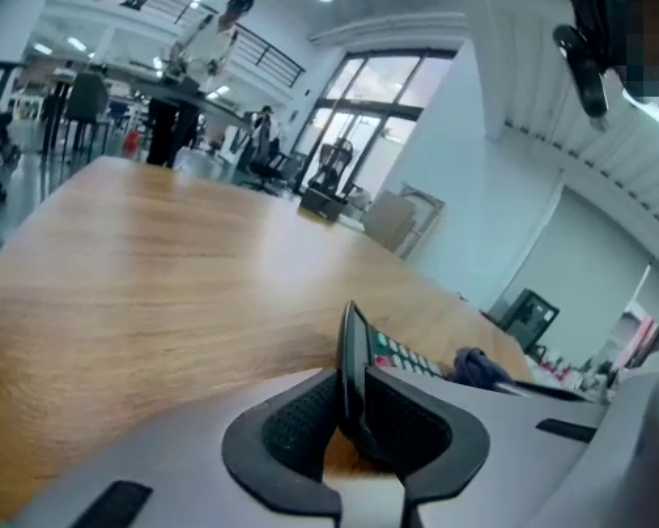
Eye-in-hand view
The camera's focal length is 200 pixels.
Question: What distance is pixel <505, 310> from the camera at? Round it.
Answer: roughly 190 centimeters

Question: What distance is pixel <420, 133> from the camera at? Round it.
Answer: roughly 254 centimeters

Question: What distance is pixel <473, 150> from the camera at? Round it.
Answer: roughly 208 centimeters

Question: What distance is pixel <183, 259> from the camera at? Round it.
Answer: roughly 20 centimeters

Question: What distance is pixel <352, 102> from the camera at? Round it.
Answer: roughly 363 centimeters

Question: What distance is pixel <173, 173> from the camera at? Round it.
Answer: roughly 45 centimeters

